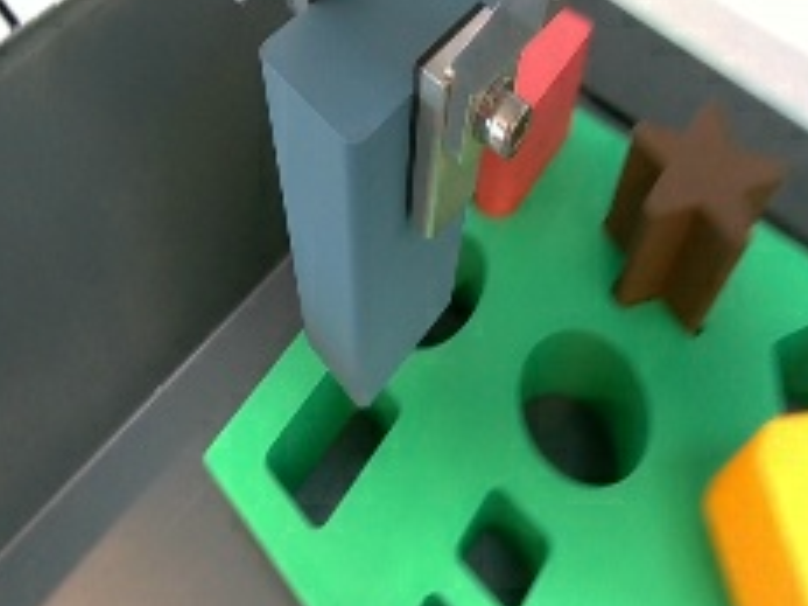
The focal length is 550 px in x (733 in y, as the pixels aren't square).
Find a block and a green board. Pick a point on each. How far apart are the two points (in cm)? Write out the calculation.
Block: at (341, 75), depth: about 11.3 cm
Green board: at (550, 579), depth: about 19.7 cm
Gap in the image plane: about 13.8 cm
Depth gap = 19.7 - 11.3 = 8.4 cm
Total distance = sqrt(gap in the image plane^2 + depth gap^2) = sqrt(13.8^2 + 8.4^2) = 16.2 cm
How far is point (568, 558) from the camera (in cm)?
20.0
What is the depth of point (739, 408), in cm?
21.7
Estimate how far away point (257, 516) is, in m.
0.218
